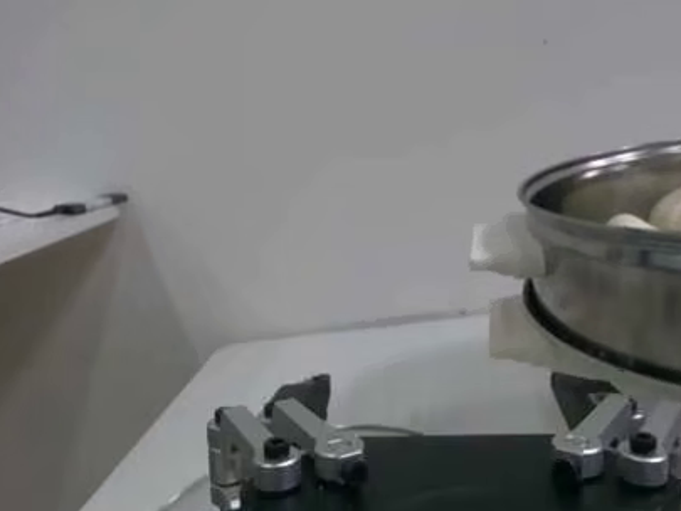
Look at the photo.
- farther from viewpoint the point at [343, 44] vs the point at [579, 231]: the point at [343, 44]
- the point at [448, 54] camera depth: 619 mm
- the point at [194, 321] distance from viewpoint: 780 mm
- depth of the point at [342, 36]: 636 mm
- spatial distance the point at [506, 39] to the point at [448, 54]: 68 mm
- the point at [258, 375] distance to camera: 658 mm
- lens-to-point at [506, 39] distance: 602 mm
